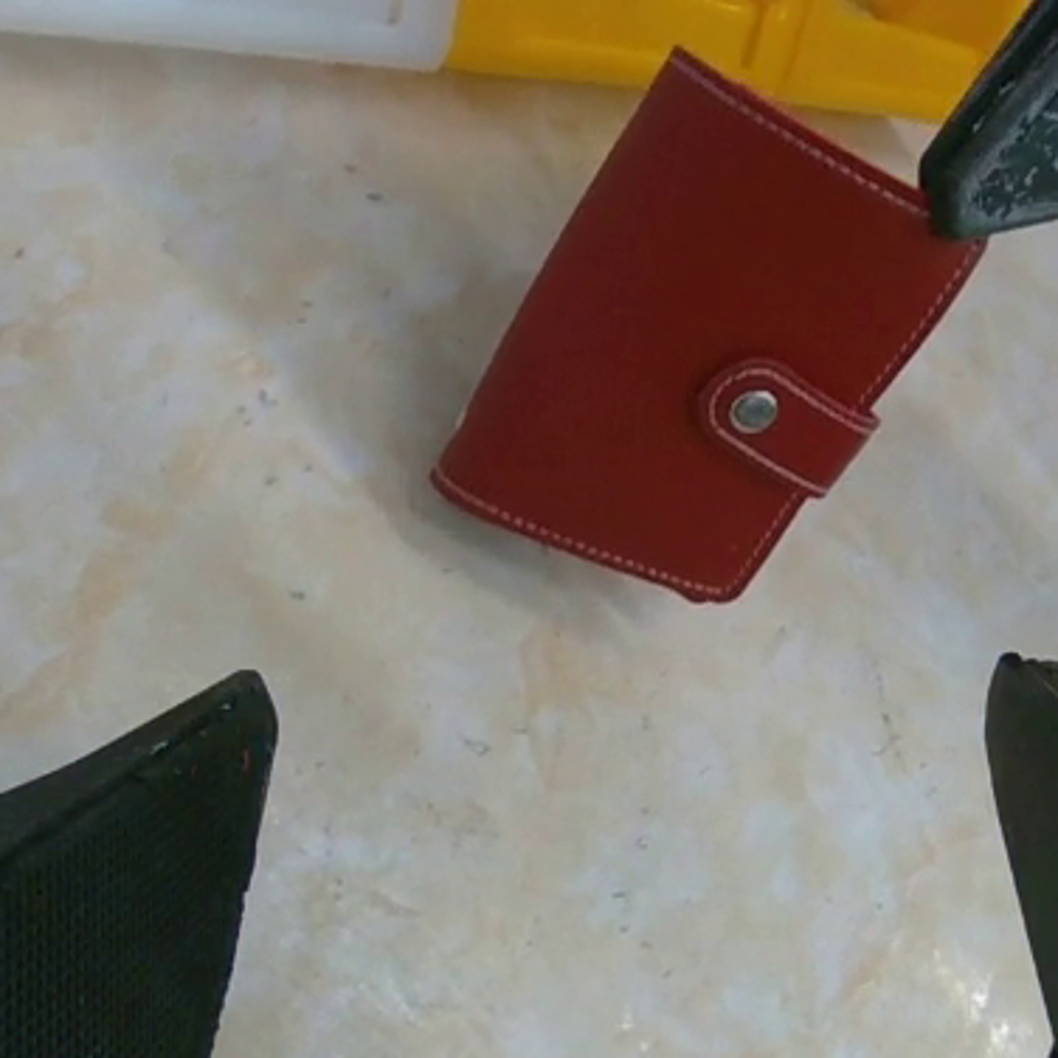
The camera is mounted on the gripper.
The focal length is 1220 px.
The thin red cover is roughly 0.073m across.
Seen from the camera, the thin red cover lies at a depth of 0.234m.
